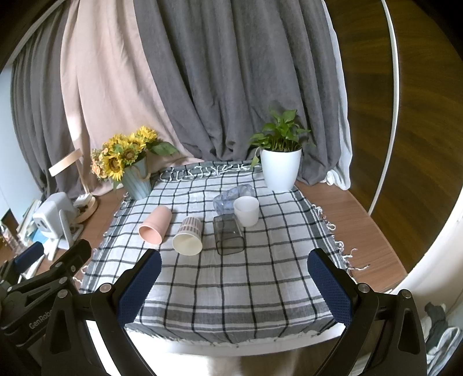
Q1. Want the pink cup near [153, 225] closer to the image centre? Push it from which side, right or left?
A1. left

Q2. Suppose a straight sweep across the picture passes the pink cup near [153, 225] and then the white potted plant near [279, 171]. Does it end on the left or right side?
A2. right

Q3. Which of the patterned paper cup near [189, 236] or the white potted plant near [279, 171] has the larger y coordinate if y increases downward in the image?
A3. the patterned paper cup

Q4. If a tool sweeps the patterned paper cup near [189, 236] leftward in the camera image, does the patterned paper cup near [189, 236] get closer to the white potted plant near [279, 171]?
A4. no

